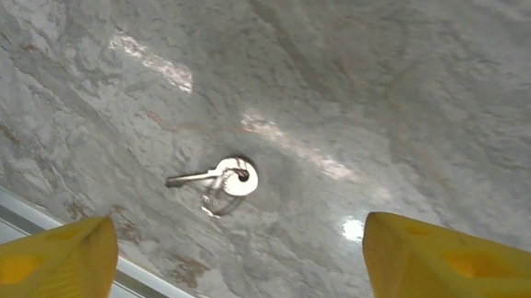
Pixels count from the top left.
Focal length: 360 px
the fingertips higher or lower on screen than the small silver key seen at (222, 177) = lower
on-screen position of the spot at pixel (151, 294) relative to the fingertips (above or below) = below
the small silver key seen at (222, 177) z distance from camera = 15 centimetres
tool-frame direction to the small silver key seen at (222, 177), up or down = down
